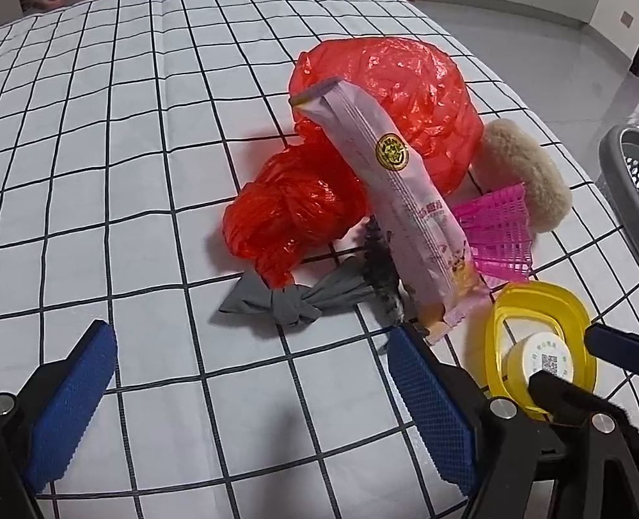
Input: Judging by depth only, is the spot at column 226, row 135 nearer to the viewer than the spot at column 497, row 309? Answer in JSON.
Output: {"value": false}
Input: Judging by depth only, is the spot at column 571, row 233 nearer to the viewer than the spot at column 172, row 275? Answer in JSON.
Output: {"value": false}
Input: Judging by depth only, is the spot at column 565, row 154 nearer to the viewer than the spot at column 229, row 134? Answer in JSON.
Output: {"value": false}
Input: Please give distance of the spot at column 382, row 224 from the spot at column 497, row 309. Report lengths in centimetres. Answer in JSON.
Output: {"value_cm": 7.8}
Input: What's the z-distance of the spot at column 382, row 224 from the camera in centimetres? Answer in JSON.
Output: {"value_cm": 17.5}
Input: Tell me the distance between the spot at column 571, row 233 and the spot at column 229, row 134. Report lengths in centimetres. Answer in JSON.
Output: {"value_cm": 24.7}
